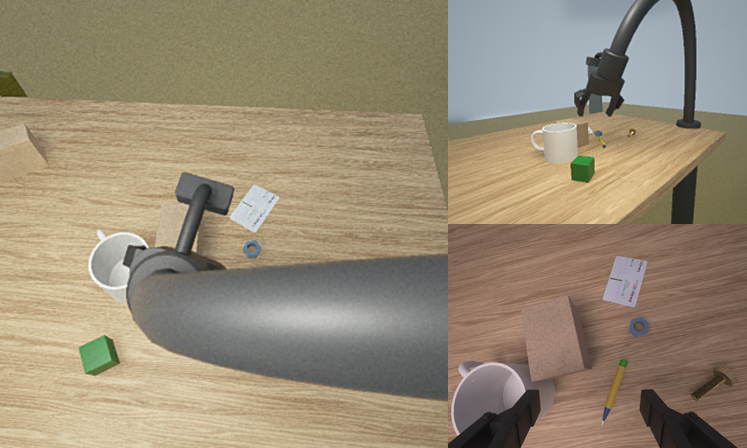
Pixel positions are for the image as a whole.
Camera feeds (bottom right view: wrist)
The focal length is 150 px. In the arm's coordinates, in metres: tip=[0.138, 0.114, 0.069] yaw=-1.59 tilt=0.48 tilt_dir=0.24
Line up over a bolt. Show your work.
Bolt: at (719, 378)
Where the gripper would land: (598, 387)
Gap right in the picture ~ 0.154 m
Gap up in the picture ~ 0.014 m
Picture right, in the arm's axes = (cos(yaw), sin(yaw)) = (cos(-1.59), sin(-1.59)) = (-0.019, -1.000)
Picture up, in the arm's axes = (-sin(yaw), cos(yaw)) = (1.000, -0.019)
Move = gap right * picture right + gap up * picture up = 0.154 * (-0.019, -1.000) + 0.014 * (1.000, -0.019) = (0.011, -0.154) m
New position = tip + move = (0.138, 0.114) + (0.011, -0.154) = (0.149, -0.040) m
Distance to move = sqrt(0.011**2 + (-0.154)**2) = 0.154 m
Lined up already (within 0.02 m)? 0.154 >= 0.02, so no
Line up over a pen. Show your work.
Pen: at (614, 388)
Where the gripper would land: (598, 387)
Gap right in the picture ~ 0.023 m
Gap up in the picture ~ 0.000 m
Picture right, in the arm's axes = (cos(yaw), sin(yaw)) = (cos(-1.59), sin(-1.59)) = (-0.019, -1.000)
Picture up, in the arm's axes = (-sin(yaw), cos(yaw)) = (1.000, -0.019)
Move = gap right * picture right + gap up * picture up = 0.023 * (-0.019, -1.000) + 0.000 * (1.000, -0.019) = (0.000, -0.023) m
New position = tip + move = (0.138, 0.114) + (0.000, -0.023) = (0.138, 0.091) m
Distance to move = sqrt(0.000**2 + (-0.023)**2) = 0.023 m
Lined up already (within 0.02 m)? 0.023 >= 0.02, so no
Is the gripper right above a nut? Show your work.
Nut: at (641, 322)
Where the gripper would land: (598, 387)
Gap right in the picture ~ 0.066 m
Gap up in the picture ~ 0.094 m
Picture right, in the arm's axes = (cos(yaw), sin(yaw)) = (cos(-1.59), sin(-1.59)) = (-0.019, -1.000)
Picture up, in the arm's axes = (-sin(yaw), cos(yaw)) = (1.000, -0.019)
Move = gap right * picture right + gap up * picture up = 0.066 * (-0.019, -1.000) + 0.094 * (1.000, -0.019) = (0.093, -0.068) m
New position = tip + move = (0.138, 0.114) + (0.093, -0.068) = (0.231, 0.046) m
Distance to move = sqrt(0.093**2 + (-0.068)**2) = 0.115 m
Lined up (within 0.02 m)? 0.115 >= 0.02, so no
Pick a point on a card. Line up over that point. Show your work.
Card: at (625, 281)
Where the gripper would land: (598, 387)
Gap right in the picture ~ 0.047 m
Gap up in the picture ~ 0.169 m
Picture right, in the arm's axes = (cos(yaw), sin(yaw)) = (cos(-1.59), sin(-1.59)) = (-0.019, -1.000)
Picture up, in the arm's axes = (-sin(yaw), cos(yaw)) = (1.000, -0.019)
Move = gap right * picture right + gap up * picture up = 0.047 * (-0.019, -1.000) + 0.169 * (1.000, -0.019) = (0.168, -0.050) m
New position = tip + move = (0.138, 0.114) + (0.168, -0.050) = (0.306, 0.064) m
Distance to move = sqrt(0.168**2 + (-0.050)**2) = 0.175 m
Lined up already (within 0.02 m)? 0.175 >= 0.02, so no
